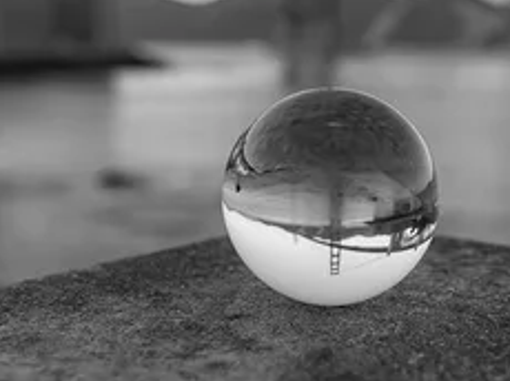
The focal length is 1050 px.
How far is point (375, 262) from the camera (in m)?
0.390
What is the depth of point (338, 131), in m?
0.389
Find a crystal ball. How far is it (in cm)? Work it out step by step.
Position in the image: (331, 196)
Opposite edges: (309, 91), (353, 302)
Span in pixels = √((353 - 309)² + (302 - 91)²) = 216 px
Real span ≈ 8.0 cm
Distance from the camera = focal length · real span / span in pixels = 1050 · 8.0 / 216 = 38.9 cm
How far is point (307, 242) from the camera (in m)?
0.381
